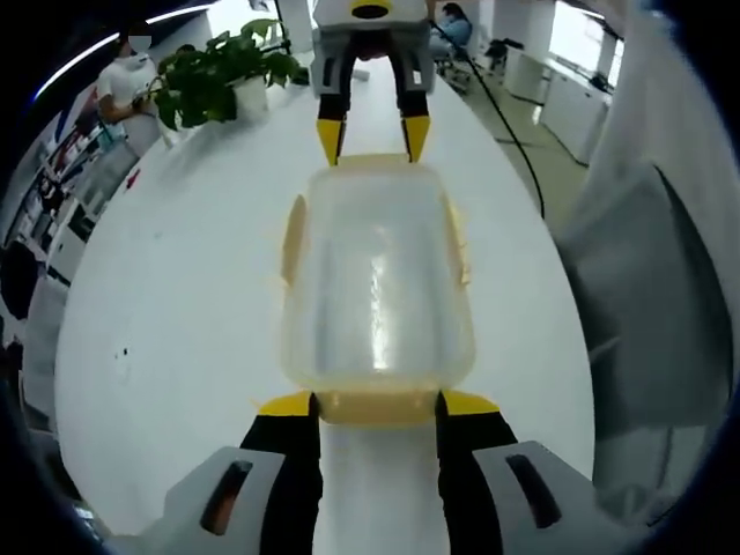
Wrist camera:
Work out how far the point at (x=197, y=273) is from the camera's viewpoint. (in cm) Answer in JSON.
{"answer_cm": 25.3}
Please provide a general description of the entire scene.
A clear rectangular container with yellowish flaps rests on a white surface, between yellow-tipped gripper fingers at the bottom and a similar gripper at the top. A leafy plant in a white pot stands towards the upper left. The background appears to be an office or laboratory, with one person standing at the left and another seated further away.
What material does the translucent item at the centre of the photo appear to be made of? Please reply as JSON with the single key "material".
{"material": "plastic"}
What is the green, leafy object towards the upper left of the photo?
A potted plant
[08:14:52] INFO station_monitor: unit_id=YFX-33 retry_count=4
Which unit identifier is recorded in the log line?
The unit identifier recorded is YFX-33.
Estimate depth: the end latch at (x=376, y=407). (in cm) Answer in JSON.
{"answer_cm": 11.1}
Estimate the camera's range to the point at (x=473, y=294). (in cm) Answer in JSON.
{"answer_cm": 22.3}
